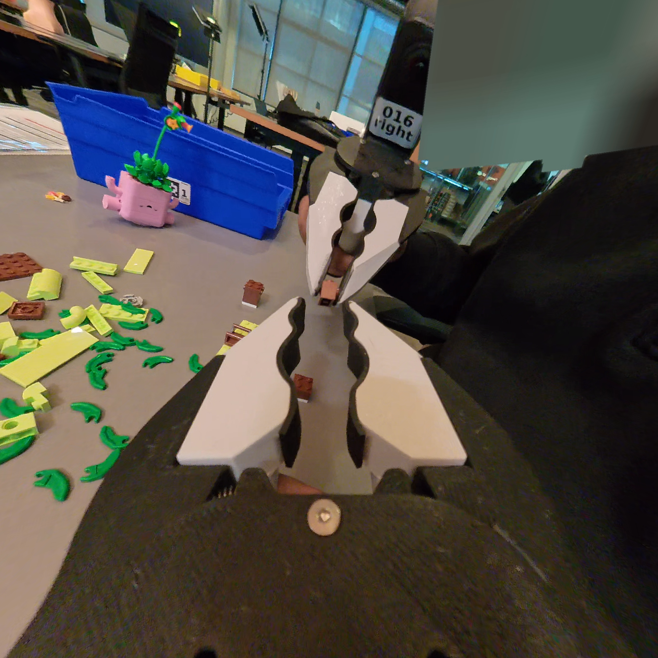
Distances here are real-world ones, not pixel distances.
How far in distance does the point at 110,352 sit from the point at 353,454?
18.6 cm

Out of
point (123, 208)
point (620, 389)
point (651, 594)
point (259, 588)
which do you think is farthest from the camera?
point (123, 208)

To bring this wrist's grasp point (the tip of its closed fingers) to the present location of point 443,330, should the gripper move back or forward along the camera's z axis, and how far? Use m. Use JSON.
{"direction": "forward", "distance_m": 0.318}

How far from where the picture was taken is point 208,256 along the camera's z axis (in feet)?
1.143

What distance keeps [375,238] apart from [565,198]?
174 millimetres

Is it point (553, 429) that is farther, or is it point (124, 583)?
point (553, 429)

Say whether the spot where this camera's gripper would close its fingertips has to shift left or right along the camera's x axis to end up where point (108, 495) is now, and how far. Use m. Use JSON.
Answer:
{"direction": "left", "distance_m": 0.045}

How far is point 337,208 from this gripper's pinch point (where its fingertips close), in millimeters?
72

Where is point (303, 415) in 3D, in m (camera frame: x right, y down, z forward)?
(-0.020, 0.066, 0.213)

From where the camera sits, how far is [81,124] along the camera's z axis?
349 millimetres

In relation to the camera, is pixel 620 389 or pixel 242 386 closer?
pixel 242 386

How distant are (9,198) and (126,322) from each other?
0.798ft

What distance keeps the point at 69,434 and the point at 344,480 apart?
0.530 feet

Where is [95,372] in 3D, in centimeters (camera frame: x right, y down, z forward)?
(-15.1, 2.8, 17.9)

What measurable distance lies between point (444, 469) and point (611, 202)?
24.7cm

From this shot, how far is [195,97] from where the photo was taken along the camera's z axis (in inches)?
177.38

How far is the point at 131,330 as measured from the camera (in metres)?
0.218

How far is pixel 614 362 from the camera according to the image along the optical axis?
162 millimetres

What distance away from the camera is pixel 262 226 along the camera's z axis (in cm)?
42.7

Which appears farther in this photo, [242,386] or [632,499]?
[632,499]

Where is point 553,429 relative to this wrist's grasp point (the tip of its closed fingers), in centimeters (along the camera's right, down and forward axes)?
(13.8, 7.6, 1.7)

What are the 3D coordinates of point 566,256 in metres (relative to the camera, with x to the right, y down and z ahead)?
(0.180, -0.055, 0.209)

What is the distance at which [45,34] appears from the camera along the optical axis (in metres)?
1.495

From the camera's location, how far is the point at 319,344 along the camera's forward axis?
0.290 meters

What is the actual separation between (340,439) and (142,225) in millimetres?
351

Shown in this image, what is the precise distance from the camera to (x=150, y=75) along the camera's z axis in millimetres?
1691

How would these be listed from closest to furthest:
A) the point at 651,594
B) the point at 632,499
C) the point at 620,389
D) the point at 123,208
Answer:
the point at 651,594
the point at 632,499
the point at 620,389
the point at 123,208
